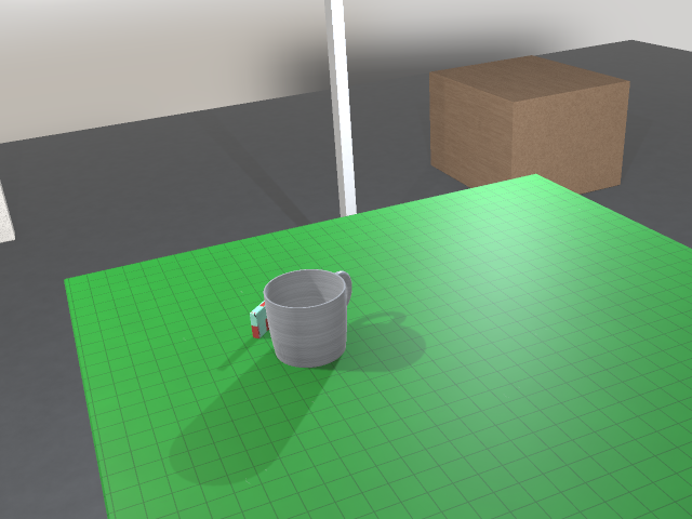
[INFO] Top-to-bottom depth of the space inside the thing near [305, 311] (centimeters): 7.9 cm
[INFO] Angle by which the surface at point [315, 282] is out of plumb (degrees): 1 deg
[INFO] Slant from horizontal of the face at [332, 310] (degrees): 89 deg
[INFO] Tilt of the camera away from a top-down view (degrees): 64 deg
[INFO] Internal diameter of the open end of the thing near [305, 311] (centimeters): 9.1 cm
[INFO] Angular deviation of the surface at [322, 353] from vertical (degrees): 6 deg
